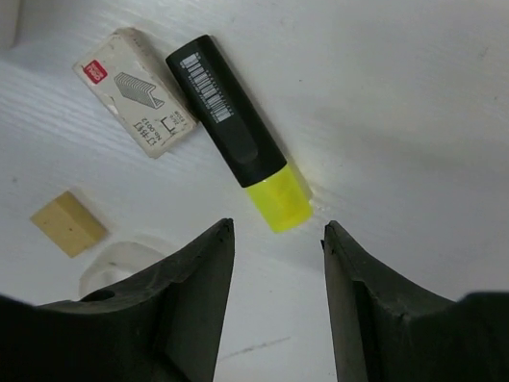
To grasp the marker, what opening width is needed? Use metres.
0.026 m.

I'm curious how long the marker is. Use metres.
0.104 m.

